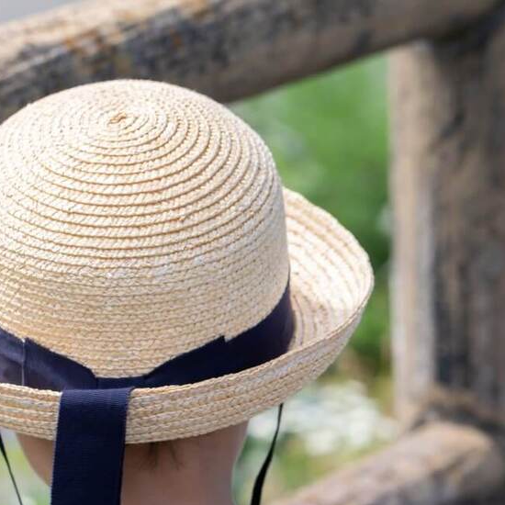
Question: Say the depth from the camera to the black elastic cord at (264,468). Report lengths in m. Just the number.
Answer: 1.318

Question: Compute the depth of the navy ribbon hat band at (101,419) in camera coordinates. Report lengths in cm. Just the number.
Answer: 116.9

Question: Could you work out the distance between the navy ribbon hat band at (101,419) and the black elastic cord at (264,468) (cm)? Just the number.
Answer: 18.1

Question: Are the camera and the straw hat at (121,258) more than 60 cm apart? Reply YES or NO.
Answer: YES

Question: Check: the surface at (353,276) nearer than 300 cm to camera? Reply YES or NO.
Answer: YES

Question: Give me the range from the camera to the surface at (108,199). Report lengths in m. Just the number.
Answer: 1.190

